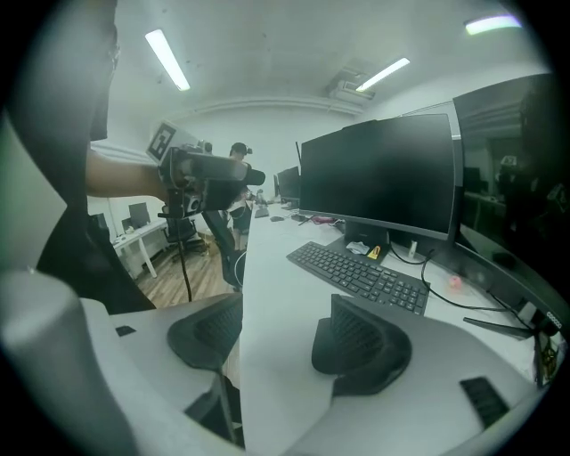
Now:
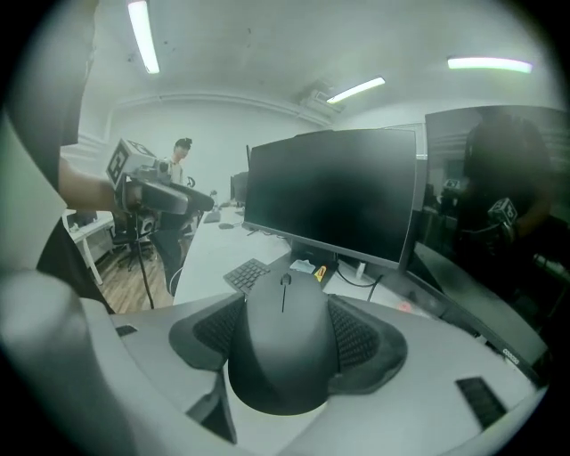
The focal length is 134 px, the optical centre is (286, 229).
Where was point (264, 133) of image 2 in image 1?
[299, 130]
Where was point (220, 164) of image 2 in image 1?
[261, 165]
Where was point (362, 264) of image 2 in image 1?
[414, 244]
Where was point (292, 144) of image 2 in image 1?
[340, 136]
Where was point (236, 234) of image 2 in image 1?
[288, 225]
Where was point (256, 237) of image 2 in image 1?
[308, 226]
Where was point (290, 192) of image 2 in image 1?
[344, 179]
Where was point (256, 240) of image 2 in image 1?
[308, 229]
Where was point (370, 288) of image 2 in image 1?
[421, 265]
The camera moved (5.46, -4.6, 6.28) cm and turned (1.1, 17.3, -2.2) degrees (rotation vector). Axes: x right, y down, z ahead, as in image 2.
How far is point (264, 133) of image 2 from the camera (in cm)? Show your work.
Same point in image 1: (299, 130)
Lens distortion: too large to triangulate
Depth ≈ 262.8 cm
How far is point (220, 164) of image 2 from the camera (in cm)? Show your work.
Same point in image 1: (261, 165)
Lens distortion: too large to triangulate
Depth ≈ 238.9 cm
